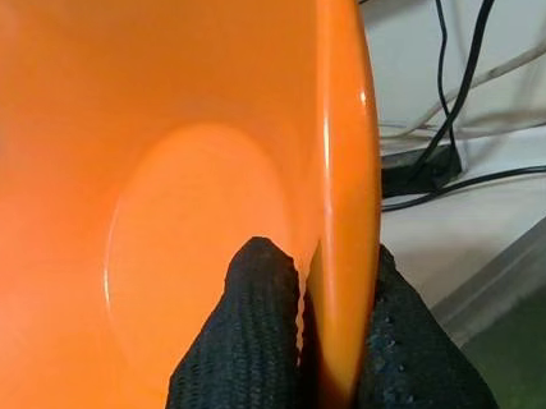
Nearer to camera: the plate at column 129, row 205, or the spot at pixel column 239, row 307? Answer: spot at pixel column 239, row 307
